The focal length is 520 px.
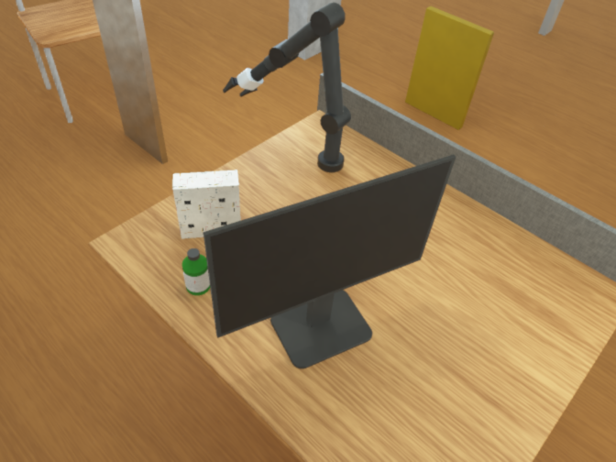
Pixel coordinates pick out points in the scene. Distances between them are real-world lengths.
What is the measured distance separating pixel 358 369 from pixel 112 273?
1.301m

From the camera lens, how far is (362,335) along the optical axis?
128.9 cm

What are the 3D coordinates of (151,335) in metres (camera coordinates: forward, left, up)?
(1.949, 0.588, -0.395)

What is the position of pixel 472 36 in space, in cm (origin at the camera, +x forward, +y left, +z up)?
(261.0, -82.0, 97.1)

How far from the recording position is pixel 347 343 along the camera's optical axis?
1.271m

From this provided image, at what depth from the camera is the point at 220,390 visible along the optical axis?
1.819m

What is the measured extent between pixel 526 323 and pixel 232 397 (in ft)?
3.289

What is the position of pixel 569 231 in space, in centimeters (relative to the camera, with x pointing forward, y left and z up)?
(148.7, -74.1, -0.2)

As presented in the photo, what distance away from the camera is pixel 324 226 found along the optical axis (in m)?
1.013

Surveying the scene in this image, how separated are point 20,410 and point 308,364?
1124 millimetres

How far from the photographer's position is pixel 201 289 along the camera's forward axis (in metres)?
1.335

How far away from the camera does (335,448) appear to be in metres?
1.107

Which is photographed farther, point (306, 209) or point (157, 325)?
point (157, 325)

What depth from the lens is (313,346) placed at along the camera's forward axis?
126.0 centimetres

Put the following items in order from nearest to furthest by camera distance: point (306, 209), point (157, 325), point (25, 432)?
point (306, 209)
point (25, 432)
point (157, 325)

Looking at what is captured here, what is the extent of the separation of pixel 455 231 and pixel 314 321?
555 mm

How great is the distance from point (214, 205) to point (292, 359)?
1.525ft

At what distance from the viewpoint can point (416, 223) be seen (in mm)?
1164

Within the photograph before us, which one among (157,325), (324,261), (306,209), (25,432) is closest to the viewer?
(306,209)

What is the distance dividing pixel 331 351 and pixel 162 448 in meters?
0.790

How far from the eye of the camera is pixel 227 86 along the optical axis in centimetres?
176.4
